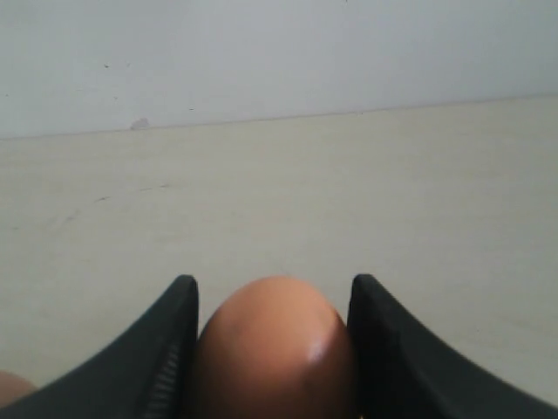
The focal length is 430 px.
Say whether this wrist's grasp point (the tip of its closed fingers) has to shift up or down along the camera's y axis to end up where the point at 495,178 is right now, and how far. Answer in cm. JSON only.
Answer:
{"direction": "up", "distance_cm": 4.0}

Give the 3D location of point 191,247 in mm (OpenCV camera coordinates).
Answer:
(-57, 38, 282)

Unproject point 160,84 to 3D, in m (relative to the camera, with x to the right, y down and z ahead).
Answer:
(-0.114, -0.103, 0.420)

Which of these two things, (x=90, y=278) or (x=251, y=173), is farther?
(x=251, y=173)

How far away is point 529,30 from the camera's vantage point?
34.5 centimetres

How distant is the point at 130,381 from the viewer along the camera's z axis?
0.227ft

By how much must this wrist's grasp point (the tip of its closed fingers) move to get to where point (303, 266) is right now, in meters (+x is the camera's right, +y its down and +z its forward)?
(0.016, 0.013, 0.132)

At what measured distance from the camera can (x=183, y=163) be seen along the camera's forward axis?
378 millimetres

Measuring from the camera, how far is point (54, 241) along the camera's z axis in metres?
0.310

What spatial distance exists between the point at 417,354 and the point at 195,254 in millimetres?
213

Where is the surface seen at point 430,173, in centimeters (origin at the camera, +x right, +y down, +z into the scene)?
(11.0, -1.2, 31.1)

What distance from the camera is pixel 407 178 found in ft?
1.013

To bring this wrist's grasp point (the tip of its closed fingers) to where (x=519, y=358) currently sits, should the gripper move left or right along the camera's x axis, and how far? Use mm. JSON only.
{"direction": "right", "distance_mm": 105}

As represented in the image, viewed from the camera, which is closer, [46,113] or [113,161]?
[113,161]

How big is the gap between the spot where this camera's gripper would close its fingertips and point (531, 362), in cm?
13.4

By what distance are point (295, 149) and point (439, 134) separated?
0.119 m

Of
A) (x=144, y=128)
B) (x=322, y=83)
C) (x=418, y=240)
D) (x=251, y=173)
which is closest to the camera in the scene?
(x=418, y=240)

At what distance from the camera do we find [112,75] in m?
0.422

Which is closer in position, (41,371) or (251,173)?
(41,371)

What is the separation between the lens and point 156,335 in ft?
0.279

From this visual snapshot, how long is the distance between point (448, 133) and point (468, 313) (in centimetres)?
18.2

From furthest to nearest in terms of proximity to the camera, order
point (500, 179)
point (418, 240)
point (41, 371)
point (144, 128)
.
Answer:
point (144, 128) → point (500, 179) → point (418, 240) → point (41, 371)

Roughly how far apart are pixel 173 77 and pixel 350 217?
0.235m

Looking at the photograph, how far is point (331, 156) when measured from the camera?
0.350 meters

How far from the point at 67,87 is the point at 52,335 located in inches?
11.25

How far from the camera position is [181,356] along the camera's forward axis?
10.0 centimetres
